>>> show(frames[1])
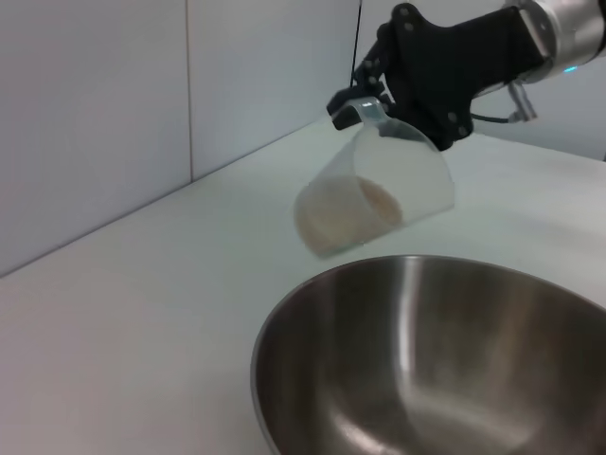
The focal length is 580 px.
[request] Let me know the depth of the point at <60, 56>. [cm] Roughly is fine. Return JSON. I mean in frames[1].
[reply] {"value_cm": 46}
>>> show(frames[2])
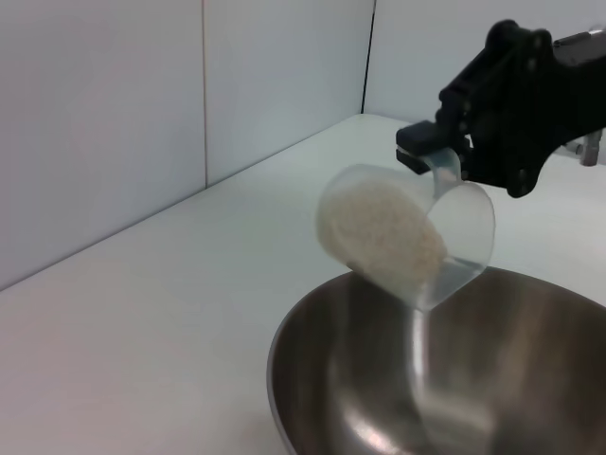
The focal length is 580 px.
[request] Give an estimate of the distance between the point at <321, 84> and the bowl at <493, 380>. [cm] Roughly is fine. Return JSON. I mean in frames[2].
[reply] {"value_cm": 55}
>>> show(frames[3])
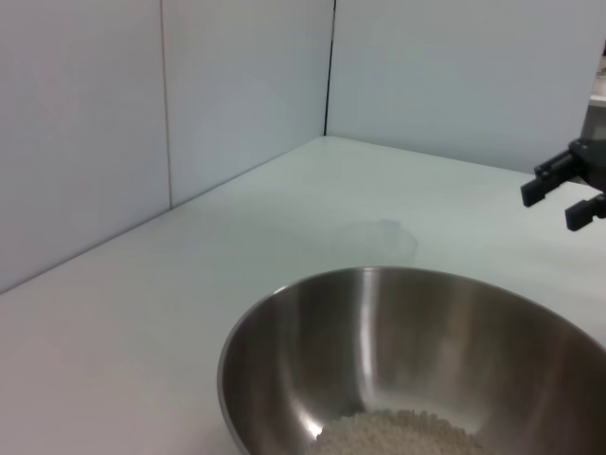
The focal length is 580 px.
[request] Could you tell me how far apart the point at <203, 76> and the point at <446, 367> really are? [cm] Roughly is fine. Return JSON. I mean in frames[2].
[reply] {"value_cm": 39}
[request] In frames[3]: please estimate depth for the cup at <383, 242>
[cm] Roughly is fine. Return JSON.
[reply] {"value_cm": 64}
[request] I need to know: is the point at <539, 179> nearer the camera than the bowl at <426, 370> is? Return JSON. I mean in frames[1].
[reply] {"value": false}
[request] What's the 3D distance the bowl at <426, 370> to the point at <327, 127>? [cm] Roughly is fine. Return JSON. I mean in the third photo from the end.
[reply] {"value_cm": 54}
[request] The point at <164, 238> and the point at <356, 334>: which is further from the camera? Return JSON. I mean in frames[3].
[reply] {"value": "point at <164, 238>"}
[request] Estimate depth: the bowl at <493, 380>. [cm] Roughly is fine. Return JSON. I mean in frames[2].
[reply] {"value_cm": 38}
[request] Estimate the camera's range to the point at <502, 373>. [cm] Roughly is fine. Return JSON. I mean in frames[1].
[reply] {"value_cm": 37}
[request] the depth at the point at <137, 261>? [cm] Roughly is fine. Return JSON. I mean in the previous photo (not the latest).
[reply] {"value_cm": 53}
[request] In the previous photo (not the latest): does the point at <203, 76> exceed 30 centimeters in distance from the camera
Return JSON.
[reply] {"value": true}
